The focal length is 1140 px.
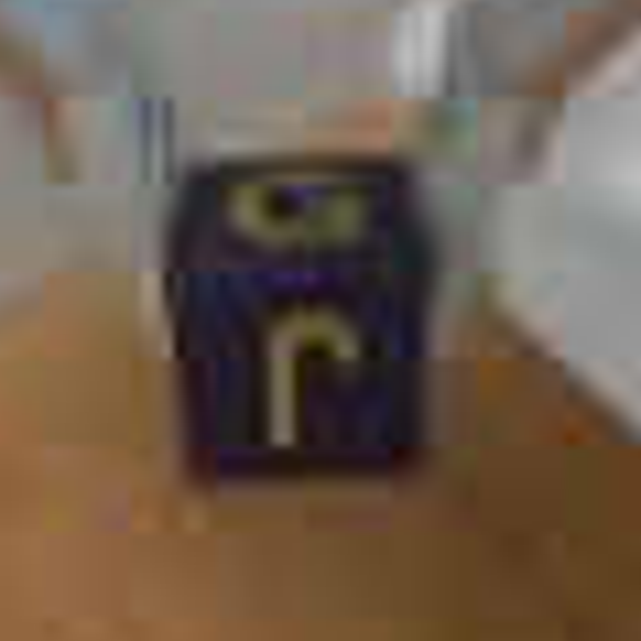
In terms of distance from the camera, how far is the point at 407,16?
363mm

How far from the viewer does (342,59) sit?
1.468 ft

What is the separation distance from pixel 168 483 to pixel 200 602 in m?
0.042

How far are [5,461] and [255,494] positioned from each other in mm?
83

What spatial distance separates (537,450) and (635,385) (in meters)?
0.039

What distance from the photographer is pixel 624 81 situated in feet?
1.516

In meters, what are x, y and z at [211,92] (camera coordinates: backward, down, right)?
(-0.410, -0.082, -0.039)

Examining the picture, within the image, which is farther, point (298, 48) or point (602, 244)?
point (298, 48)

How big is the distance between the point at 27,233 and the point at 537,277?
0.173 metres

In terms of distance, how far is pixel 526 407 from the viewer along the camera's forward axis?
39.2cm

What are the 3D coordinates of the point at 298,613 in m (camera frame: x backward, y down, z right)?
(-0.353, 0.090, -0.007)

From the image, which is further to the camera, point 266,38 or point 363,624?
point 266,38

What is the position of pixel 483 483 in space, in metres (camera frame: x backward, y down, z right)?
(-0.377, 0.054, 0.054)

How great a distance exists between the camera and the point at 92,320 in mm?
407

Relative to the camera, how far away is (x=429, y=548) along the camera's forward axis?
36.4 centimetres

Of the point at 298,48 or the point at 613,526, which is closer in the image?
the point at 613,526

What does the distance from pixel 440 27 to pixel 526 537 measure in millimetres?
166

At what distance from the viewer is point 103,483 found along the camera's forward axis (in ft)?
1.233

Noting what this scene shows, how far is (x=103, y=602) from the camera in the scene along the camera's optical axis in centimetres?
35.5

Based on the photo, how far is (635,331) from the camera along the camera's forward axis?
13.96 inches

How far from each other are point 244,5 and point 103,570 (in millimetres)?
195
